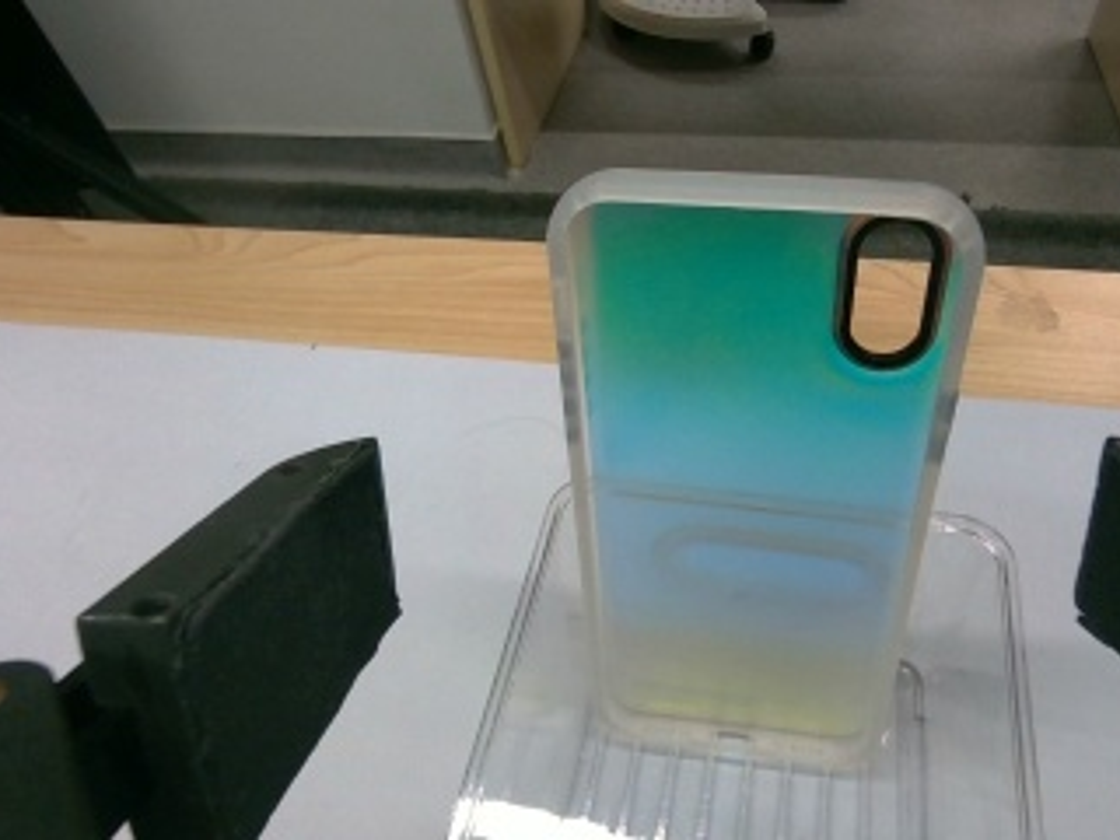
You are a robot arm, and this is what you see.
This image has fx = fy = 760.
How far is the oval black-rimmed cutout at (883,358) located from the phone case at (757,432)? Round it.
3 centimetres
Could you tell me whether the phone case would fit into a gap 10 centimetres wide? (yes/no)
yes
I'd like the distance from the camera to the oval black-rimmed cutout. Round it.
14 centimetres
